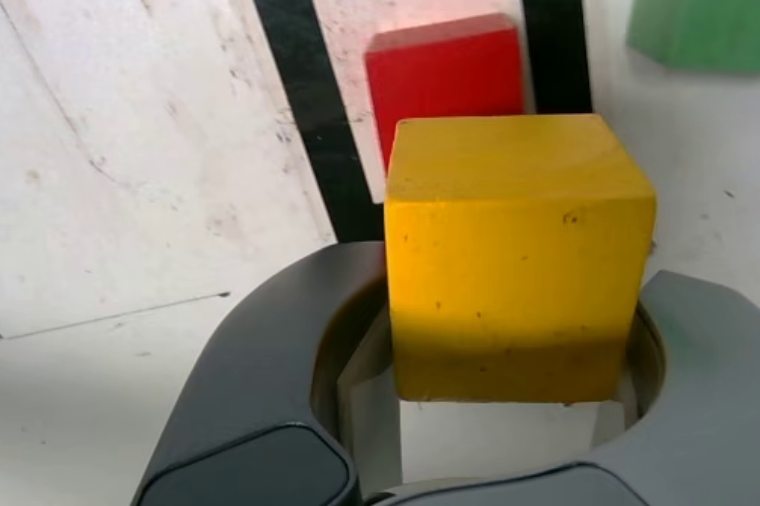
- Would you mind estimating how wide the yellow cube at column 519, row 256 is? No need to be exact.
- 0.04 meters
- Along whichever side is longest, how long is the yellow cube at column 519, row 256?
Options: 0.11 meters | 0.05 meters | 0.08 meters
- 0.05 meters
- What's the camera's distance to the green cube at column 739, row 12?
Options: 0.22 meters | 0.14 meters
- 0.14 meters
